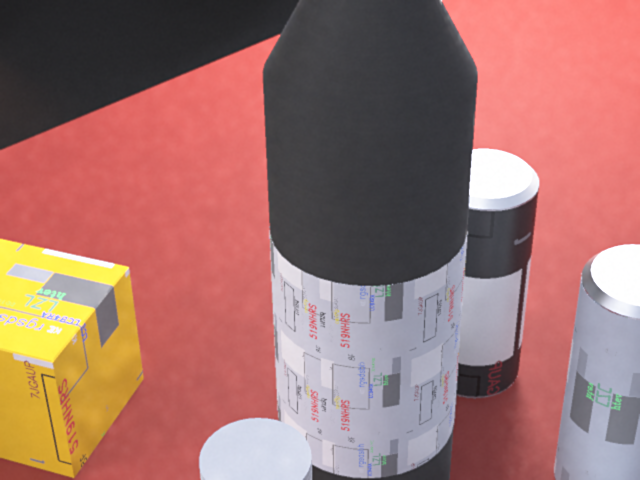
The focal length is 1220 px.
the can located at (496, 272) distance to camera	0.619 m
depth at the spot at (49, 313)	0.613 m
closer one (the spot at (8, 286), the spot at (540, 163))	The spot at (8, 286)
depth at the spot at (23, 380)	0.599 m
deeper object, the spot at (605, 238) vs the spot at (376, 376)	The spot at (605, 238)
depth of the spot at (116, 277)	0.636 m
